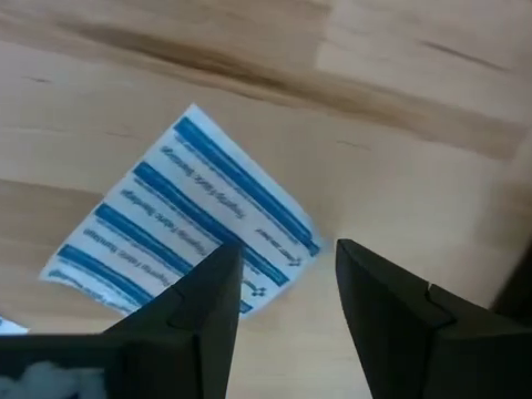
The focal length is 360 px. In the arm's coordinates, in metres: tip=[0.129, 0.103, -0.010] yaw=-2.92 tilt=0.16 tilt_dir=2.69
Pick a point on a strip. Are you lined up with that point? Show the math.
Strip: pixel (186, 211)
Going straight down, the gripper lands at: (293, 251)
Gap right in the image ≈ -0.032 m
Gap up in the image ≈ 0.016 m
Image right, in the arm's axes = (cos(yaw), sin(yaw)) = (cos(-2.92), sin(-2.92)) = (-0.976, -0.220)
Image up, in the arm's axes = (-sin(yaw), cos(yaw)) = (0.220, -0.976)
Move = gap right × image right + gap up × image up = -0.032 × (-0.976, -0.220) + 0.016 × (0.220, -0.976) = (0.035, -0.009) m
Goal = tip + move = (0.129, 0.103) + (0.035, -0.009) = (0.164, 0.094) m
Distance to move = √(0.035² + (-0.009)²) = 0.036 m
Lined up (within 0.02 m)? 0.036 ≥ 0.02, so no
